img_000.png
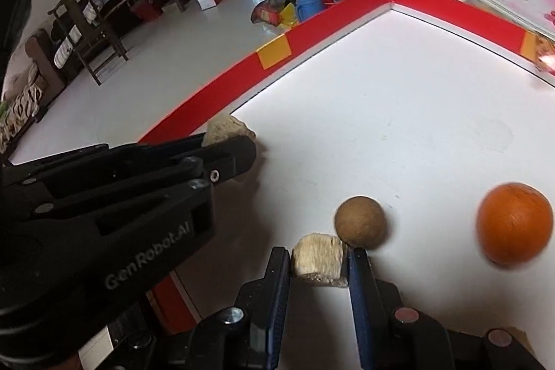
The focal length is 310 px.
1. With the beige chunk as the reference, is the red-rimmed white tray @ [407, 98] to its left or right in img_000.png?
Right.
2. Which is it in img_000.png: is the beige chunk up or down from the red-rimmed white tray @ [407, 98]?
Down.
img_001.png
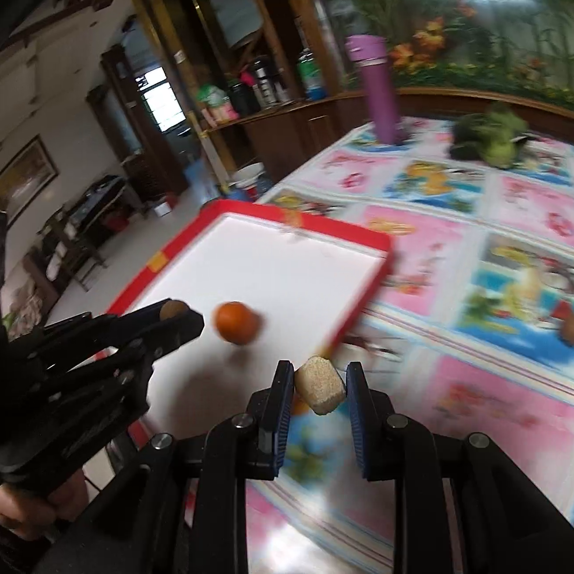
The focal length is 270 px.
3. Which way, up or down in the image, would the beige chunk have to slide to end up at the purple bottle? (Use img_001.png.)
Up.
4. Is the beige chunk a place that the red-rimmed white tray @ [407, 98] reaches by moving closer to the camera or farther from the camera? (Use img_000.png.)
Closer.
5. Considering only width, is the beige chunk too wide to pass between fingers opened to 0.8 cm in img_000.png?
Yes.
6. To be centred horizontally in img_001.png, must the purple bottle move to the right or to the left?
Left.
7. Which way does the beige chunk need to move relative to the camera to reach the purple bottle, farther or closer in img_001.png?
Farther.
